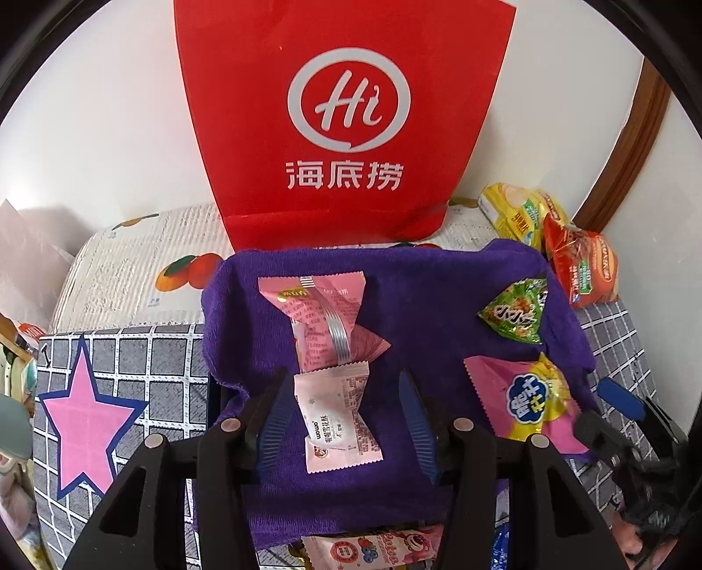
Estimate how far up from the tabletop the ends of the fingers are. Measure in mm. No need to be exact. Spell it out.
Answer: Seventy-six millimetres
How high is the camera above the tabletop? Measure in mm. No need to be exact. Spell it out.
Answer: Two hundred four millimetres
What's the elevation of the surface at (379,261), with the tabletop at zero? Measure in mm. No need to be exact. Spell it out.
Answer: Thirty-one millimetres
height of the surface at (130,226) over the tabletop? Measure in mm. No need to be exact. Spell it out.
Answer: Zero millimetres
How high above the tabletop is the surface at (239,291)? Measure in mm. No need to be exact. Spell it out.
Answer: Twenty-four millimetres
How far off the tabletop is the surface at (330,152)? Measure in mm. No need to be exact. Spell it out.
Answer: One hundred thirteen millimetres
